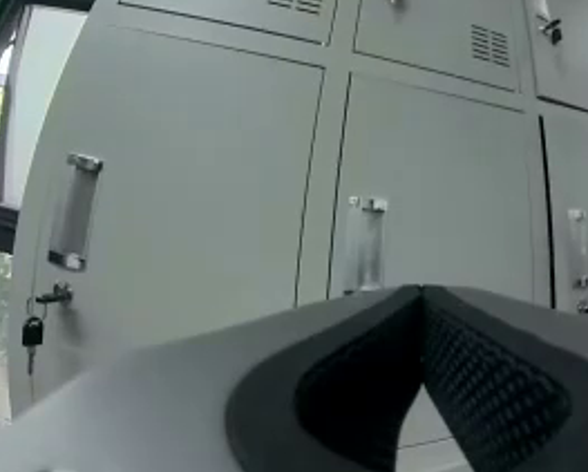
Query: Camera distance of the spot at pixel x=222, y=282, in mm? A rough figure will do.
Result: 354 mm.
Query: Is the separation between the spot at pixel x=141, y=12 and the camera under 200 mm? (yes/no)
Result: No.
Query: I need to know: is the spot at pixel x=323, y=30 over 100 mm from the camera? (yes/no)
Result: Yes.
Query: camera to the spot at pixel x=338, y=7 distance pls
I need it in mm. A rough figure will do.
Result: Estimated at 363 mm.
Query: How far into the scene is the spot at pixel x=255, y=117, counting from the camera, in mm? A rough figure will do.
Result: Its depth is about 357 mm.
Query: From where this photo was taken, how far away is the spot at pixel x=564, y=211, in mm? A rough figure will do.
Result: That's 372 mm.
